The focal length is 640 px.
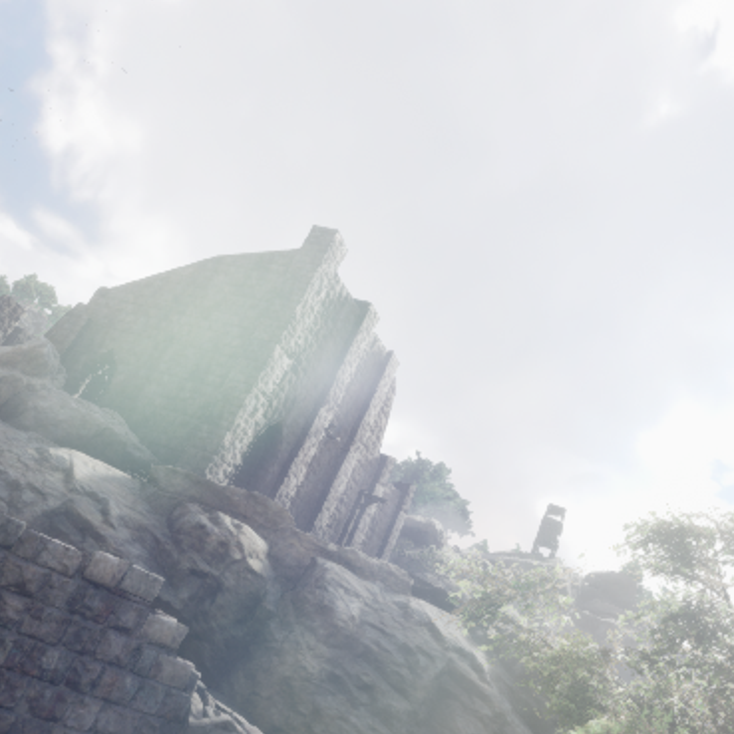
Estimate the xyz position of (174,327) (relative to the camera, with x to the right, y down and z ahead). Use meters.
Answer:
(-8.04, -1.63, 28.45)

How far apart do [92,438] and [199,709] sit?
13.1 metres

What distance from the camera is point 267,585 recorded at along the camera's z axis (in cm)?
1791

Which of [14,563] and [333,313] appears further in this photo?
[333,313]

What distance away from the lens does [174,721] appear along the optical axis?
9.66 m

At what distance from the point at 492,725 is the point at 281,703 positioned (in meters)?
5.62

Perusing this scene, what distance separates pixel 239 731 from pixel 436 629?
9.32m

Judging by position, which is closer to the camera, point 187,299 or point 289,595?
point 289,595

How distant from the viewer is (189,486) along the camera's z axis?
65.1ft

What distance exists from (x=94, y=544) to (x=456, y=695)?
10105mm

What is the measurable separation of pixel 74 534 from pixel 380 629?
27.0 feet

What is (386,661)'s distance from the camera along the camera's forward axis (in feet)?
54.5

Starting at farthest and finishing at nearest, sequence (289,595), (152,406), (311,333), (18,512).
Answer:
(311,333)
(152,406)
(289,595)
(18,512)

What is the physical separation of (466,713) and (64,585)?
11.7m

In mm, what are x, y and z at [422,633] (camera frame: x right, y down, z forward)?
(1630, 7584, 17755)

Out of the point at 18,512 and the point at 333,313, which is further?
the point at 333,313

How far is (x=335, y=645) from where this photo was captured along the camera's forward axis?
16464 millimetres

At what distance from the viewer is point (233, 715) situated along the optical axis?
1077 centimetres

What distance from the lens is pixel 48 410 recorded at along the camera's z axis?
2040 cm

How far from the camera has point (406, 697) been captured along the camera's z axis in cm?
1633

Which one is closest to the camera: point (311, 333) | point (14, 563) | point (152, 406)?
point (14, 563)

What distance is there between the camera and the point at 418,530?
50.7m

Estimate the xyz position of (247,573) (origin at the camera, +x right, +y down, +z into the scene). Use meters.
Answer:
(-3.12, 5.61, 17.51)
